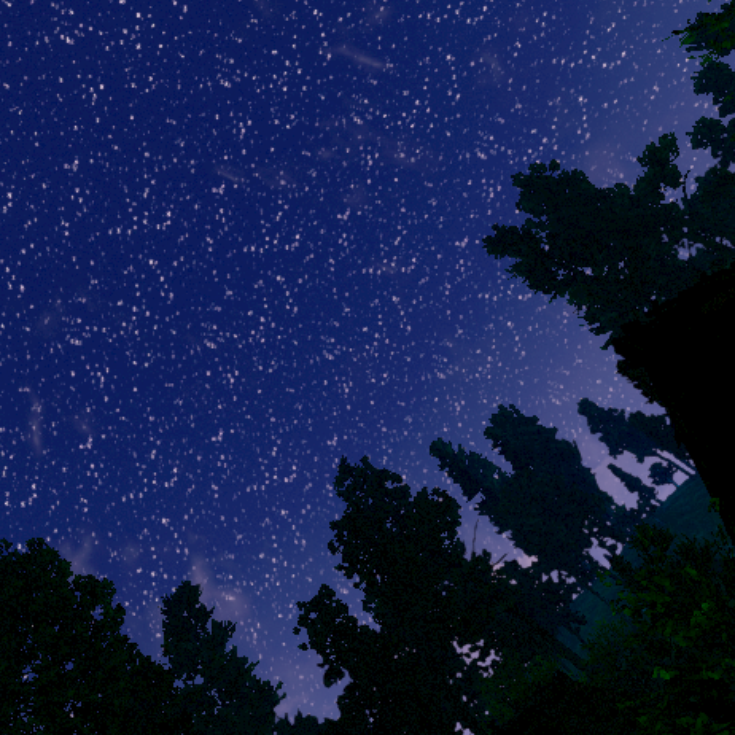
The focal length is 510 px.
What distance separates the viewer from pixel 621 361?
5017cm

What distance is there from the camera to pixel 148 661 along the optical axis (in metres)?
45.6

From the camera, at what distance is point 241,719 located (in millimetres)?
76060

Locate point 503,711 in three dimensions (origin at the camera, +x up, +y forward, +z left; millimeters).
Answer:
(-39571, 58073, -15669)

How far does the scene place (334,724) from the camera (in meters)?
53.3

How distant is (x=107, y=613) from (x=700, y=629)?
57.2m

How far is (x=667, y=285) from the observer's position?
244ft

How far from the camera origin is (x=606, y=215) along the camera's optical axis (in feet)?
255

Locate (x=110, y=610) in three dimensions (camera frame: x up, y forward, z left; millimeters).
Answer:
(-23736, 50442, 25071)

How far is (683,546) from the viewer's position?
41.9 metres

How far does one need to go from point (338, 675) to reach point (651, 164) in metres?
83.2

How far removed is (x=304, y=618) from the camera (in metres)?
64.7

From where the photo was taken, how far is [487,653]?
69.5 metres

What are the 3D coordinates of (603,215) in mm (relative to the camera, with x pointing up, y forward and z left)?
(23446, 77710, -36545)
